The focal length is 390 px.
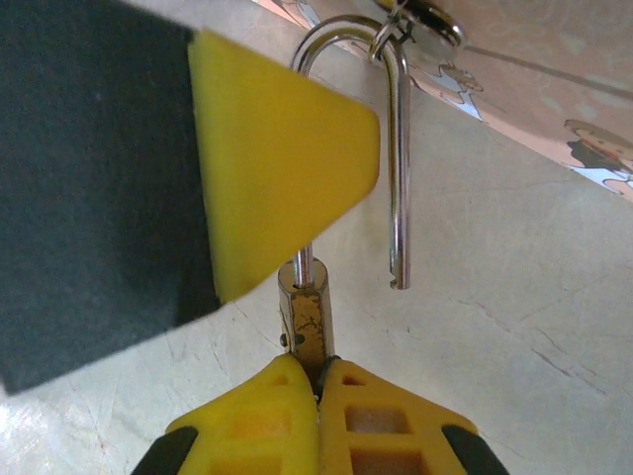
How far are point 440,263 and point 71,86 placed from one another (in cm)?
10.3

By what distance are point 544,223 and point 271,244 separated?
0.278 feet

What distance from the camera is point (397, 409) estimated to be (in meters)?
0.070

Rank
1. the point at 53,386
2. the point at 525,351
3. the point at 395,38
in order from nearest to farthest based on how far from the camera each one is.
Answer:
the point at 395,38 → the point at 525,351 → the point at 53,386

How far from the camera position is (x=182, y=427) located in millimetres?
63

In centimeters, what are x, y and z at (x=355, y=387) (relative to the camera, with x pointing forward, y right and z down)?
(7.7, 0.9, 2.9)

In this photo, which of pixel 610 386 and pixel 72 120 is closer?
pixel 72 120

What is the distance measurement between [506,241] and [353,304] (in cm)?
5.1

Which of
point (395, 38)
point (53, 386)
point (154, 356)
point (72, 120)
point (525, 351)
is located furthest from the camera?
point (53, 386)

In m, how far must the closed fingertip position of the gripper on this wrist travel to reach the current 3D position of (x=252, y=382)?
0.020

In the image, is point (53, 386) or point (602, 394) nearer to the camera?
point (602, 394)

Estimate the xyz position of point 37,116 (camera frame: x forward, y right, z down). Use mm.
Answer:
(37, -27, -12)

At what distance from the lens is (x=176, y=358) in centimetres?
16.9

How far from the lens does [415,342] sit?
118 mm

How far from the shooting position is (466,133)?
0.381 feet

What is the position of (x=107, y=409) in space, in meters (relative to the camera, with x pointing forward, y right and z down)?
(0.190, -0.101, 0.084)

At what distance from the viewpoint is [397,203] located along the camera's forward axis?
0.292ft

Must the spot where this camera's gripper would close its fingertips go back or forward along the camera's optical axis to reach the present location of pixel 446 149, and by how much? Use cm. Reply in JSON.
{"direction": "forward", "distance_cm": 2.6}

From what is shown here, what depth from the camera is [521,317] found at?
0.344ft

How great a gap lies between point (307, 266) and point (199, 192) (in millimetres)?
43

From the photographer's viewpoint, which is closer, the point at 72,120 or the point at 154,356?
the point at 72,120

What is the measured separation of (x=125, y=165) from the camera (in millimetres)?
43

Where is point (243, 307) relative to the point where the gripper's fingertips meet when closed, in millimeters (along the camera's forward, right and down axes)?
(60, -28, -8)

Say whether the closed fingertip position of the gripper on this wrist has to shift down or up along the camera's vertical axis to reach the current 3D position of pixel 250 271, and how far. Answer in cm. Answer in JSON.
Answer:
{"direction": "up", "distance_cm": 3.1}

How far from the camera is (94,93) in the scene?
4.0cm

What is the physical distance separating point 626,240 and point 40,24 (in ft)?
0.396
